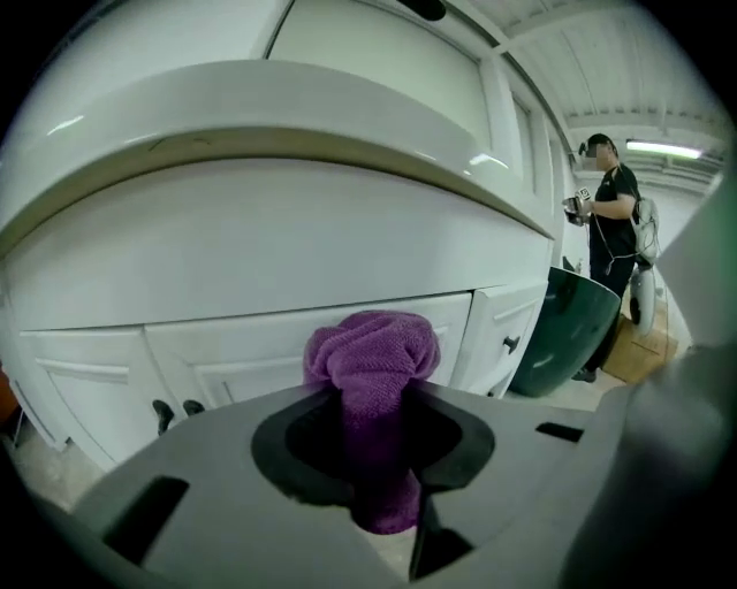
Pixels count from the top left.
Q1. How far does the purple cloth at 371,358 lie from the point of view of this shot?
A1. Somewhere near 8.1 centimetres.

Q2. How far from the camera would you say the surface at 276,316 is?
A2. I'd estimate 9.8 centimetres.

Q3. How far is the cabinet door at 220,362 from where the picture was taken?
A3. Somewhere near 8.9 centimetres.

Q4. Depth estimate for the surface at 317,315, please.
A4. About 10.9 centimetres.

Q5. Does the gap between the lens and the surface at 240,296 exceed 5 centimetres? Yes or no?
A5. yes

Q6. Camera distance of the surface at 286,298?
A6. It's roughly 9.8 centimetres from the lens.

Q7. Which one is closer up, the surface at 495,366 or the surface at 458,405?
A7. The nearer one is the surface at 458,405.

